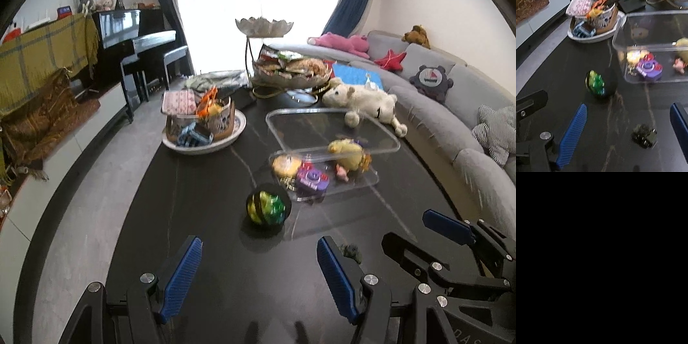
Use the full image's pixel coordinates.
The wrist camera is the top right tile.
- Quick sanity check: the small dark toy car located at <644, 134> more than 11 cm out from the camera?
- Yep
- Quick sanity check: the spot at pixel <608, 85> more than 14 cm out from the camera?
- Yep
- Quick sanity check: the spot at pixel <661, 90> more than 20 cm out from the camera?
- Yep
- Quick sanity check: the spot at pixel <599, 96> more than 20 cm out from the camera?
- Yep
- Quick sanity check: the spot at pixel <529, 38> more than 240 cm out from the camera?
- Nope
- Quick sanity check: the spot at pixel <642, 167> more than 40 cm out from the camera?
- Nope
